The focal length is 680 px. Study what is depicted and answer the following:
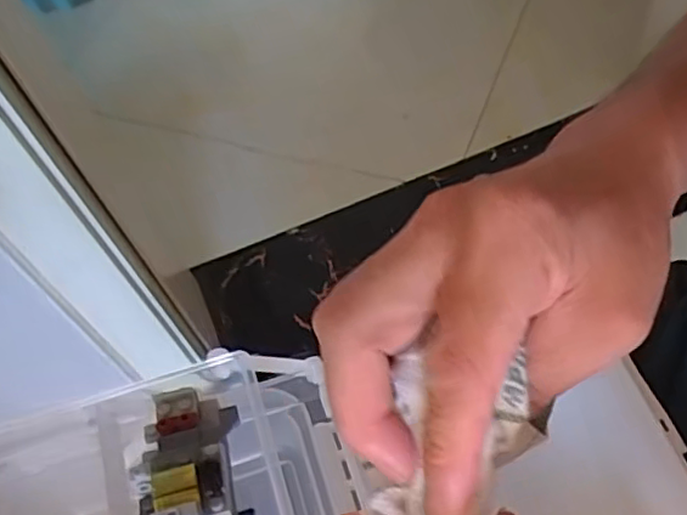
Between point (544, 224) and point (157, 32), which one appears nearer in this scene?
point (544, 224)

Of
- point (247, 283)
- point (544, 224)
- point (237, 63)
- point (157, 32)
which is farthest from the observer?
point (237, 63)

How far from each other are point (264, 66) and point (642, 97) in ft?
5.06

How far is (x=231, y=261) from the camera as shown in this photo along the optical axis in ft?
3.57

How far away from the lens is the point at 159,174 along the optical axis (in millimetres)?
1194

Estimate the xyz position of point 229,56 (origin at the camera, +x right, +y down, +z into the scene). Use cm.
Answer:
(-25.0, -45.0, 164.6)

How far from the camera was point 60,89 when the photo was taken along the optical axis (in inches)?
50.08

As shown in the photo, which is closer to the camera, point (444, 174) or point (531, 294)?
point (531, 294)

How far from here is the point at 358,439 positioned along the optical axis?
21.3 cm

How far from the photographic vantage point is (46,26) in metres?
1.38

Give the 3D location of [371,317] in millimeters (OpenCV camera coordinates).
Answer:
(9, 19, 213)

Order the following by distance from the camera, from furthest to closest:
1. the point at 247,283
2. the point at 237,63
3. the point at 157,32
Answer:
the point at 237,63 > the point at 157,32 > the point at 247,283

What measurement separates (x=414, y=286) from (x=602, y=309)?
2.40 inches

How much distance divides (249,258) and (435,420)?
89.4 centimetres

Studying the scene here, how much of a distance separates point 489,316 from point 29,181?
45.8 cm

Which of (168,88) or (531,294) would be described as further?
(168,88)

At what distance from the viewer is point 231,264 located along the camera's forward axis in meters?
1.09

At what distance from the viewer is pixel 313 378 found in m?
0.32

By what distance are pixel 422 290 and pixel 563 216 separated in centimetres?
5.0

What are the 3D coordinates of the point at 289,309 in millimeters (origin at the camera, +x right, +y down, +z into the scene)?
(-79, 80, 1049)

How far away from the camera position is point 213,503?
0.25 m

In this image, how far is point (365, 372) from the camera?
0.21 meters

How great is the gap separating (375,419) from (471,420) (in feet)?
0.10
